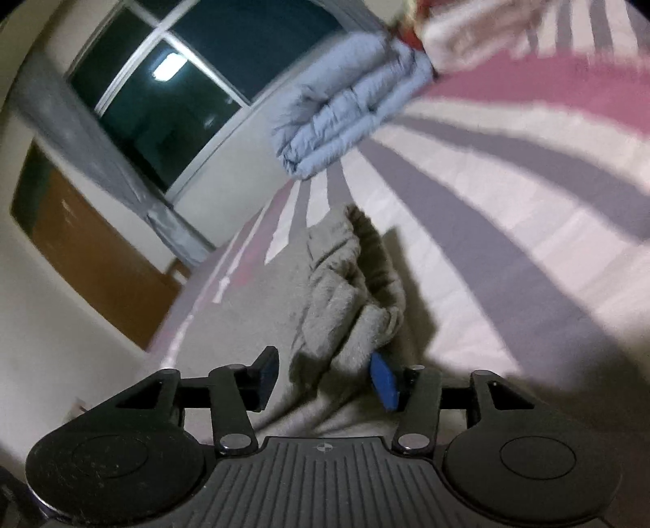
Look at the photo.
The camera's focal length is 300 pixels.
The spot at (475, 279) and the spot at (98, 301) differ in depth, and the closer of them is the spot at (475, 279).
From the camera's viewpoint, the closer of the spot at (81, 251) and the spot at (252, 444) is the spot at (252, 444).
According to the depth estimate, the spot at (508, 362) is 5.4 inches from the camera.
